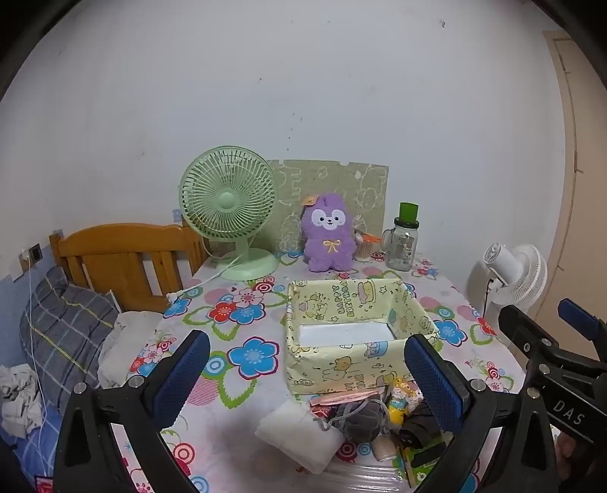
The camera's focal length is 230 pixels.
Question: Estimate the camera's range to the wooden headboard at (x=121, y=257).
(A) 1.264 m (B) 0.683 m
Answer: (B)

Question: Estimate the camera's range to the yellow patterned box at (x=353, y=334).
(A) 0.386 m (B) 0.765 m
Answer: (A)

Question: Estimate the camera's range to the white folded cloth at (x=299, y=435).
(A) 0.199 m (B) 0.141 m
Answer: (A)

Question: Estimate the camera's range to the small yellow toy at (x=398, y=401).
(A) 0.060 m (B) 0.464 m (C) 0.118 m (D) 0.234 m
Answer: (D)

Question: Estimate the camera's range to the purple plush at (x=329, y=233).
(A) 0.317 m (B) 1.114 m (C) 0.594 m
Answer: (C)

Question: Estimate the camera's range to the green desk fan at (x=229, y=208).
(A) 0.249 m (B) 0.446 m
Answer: (B)

